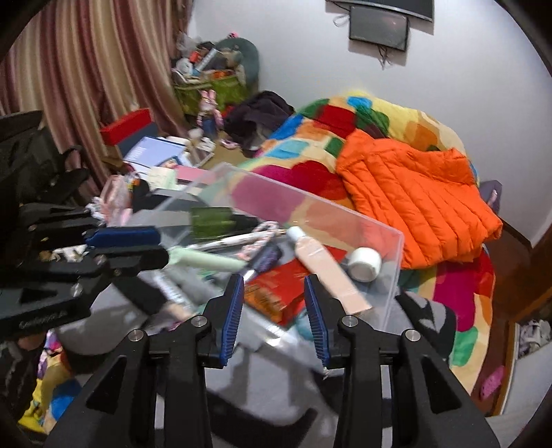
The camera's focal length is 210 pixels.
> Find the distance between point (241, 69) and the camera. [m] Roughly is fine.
1.4 metres
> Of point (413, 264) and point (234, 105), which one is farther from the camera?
point (234, 105)
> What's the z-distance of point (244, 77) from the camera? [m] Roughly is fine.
1.4 metres
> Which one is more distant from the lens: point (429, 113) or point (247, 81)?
point (247, 81)
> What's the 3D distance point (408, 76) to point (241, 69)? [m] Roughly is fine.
1.3 metres
